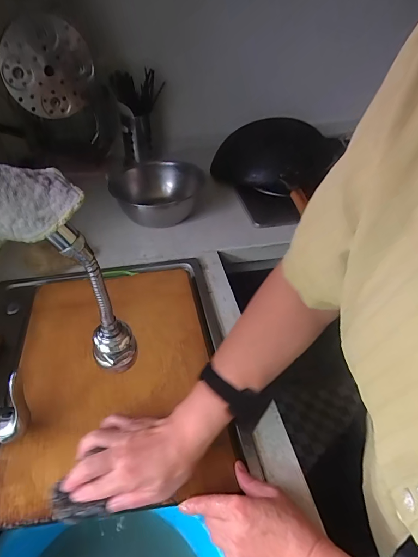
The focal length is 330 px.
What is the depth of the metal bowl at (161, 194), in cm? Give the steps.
Edge pixels: (107, 186), (203, 186)
Physical size ≈ 23.6 cm
Apparent size = 203 - 107 = 96 px
Depth = focal length × physical size / apparent size = 330 × 23.6 / 96 = 81.1 cm
